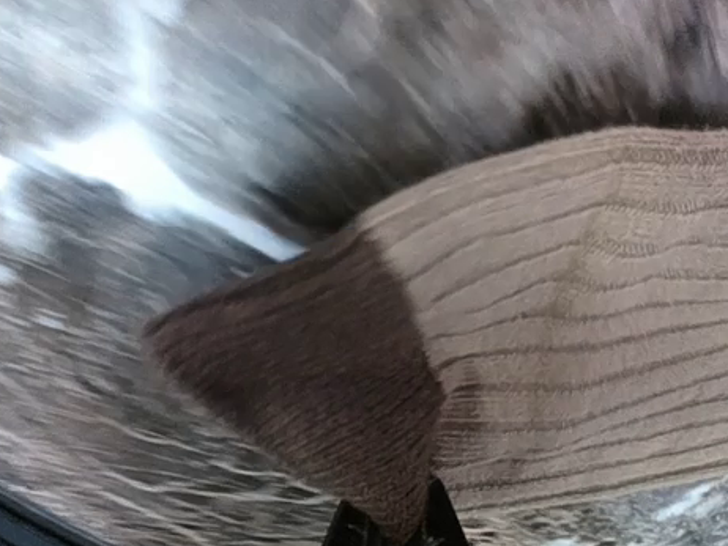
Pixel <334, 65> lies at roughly 0.062m from the camera.
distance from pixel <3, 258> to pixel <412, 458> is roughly 0.076m
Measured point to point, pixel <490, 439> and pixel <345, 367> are 0.030m apart.
